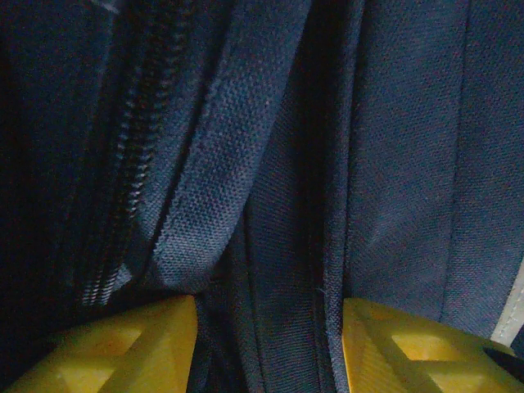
Which direction and how far sideways to align the fingertips with the zipper track at [164, 24]? Roughly is fine. Reply in plain English.

Roughly 18mm to the left.

vertical offset of the zipper track at [164, 24] from the tool axis in the tool frame? Roughly is fine. Reply in plain English.

Target offset 74mm up.

